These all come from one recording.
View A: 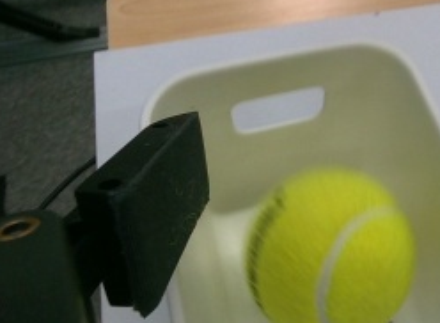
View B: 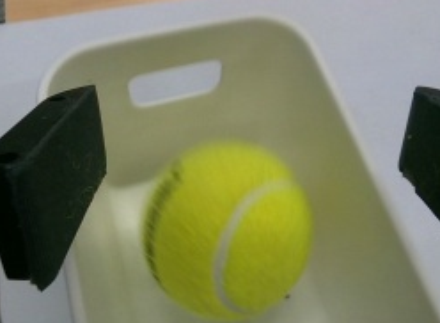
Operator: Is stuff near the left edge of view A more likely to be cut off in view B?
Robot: yes
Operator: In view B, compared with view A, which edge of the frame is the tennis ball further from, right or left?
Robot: right
